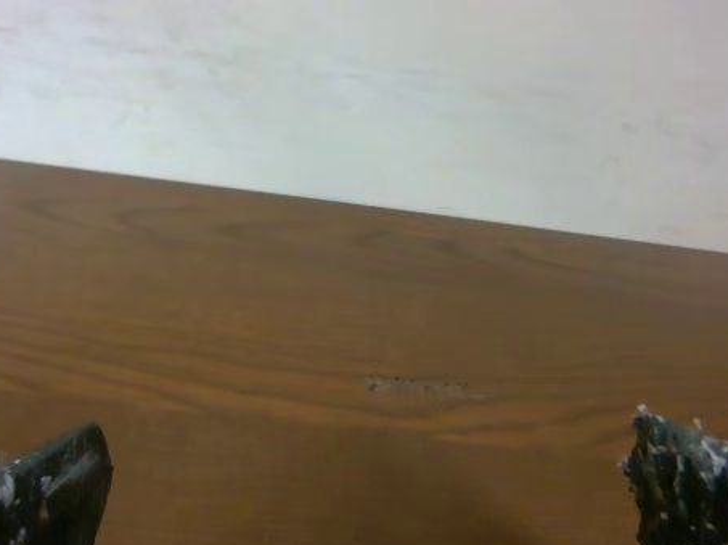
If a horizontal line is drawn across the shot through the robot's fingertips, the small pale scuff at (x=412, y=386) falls above it.
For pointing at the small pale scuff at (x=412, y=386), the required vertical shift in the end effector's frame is down.
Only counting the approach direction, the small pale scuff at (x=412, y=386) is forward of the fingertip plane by 22 centimetres.
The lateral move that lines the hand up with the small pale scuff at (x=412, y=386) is 3 centimetres right.
